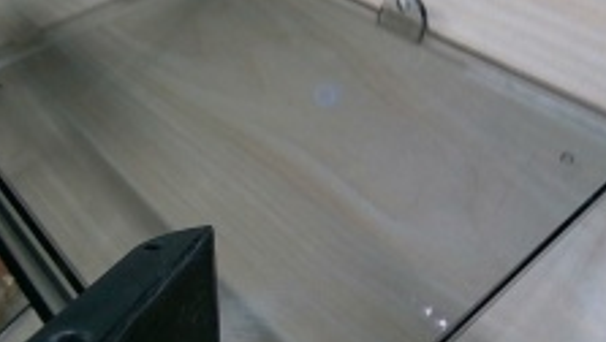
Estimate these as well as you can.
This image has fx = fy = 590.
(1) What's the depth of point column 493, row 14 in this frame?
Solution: 18.4cm
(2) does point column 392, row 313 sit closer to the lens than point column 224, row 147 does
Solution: Yes
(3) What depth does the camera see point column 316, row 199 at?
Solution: 17.3cm
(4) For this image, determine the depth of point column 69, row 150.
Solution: 23.1cm
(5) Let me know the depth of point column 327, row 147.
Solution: 18.2cm
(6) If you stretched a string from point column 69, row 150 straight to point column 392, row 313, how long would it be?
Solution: 14.4cm
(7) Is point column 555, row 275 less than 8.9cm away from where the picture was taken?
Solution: No
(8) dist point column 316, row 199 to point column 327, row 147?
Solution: 1.8cm
